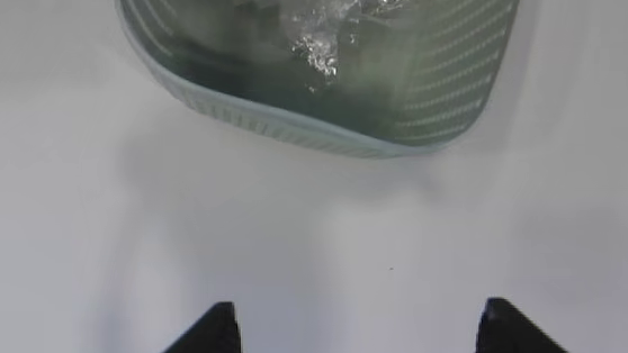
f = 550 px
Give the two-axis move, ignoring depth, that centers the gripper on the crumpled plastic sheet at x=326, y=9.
1.1 centimeters left and 4.7 centimeters up
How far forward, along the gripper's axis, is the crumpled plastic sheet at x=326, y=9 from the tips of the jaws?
Approx. 18.0 centimeters
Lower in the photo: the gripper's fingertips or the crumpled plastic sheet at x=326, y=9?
The gripper's fingertips
